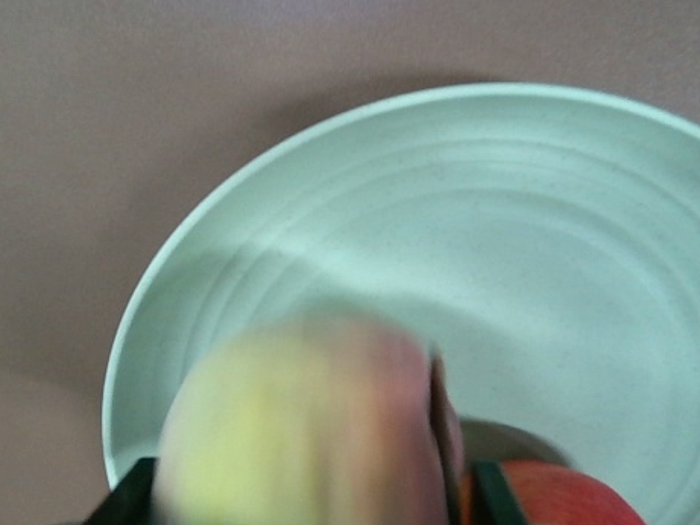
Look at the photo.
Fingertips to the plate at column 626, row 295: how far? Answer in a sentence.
Right now, the plate at column 626, row 295 is 108 mm from the gripper tips.
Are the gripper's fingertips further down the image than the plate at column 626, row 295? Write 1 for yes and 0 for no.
1.
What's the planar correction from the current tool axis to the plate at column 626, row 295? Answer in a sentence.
To line the gripper up with the plate at column 626, row 295 in its own frame, it should move 94 mm right and 48 mm up.
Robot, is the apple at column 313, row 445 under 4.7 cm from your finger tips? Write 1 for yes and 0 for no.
0
